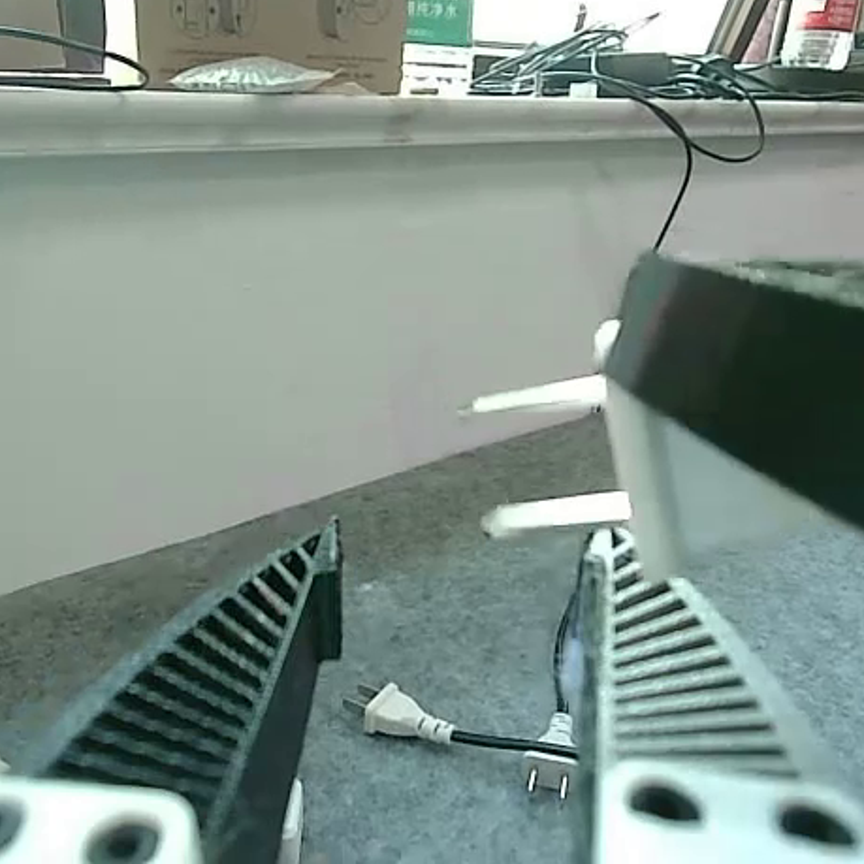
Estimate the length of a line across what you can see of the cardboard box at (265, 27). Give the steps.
Real size ≈ 16.1 cm
Opposite edges: (138, 27), (403, 27)
Apparent size = 403 − 138 = 265 px
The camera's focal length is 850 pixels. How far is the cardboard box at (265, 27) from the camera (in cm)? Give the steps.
Depth = focal length × real size ÷ apparent size = 850 × 16.1 ÷ 265 = 51.6 cm
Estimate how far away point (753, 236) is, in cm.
78.7
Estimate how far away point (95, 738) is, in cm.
9.0
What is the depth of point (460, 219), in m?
0.616
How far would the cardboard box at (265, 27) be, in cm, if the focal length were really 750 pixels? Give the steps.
Depth = focal length × real size ÷ apparent size = 750 × 16.1 ÷ 265 = 45.6 cm
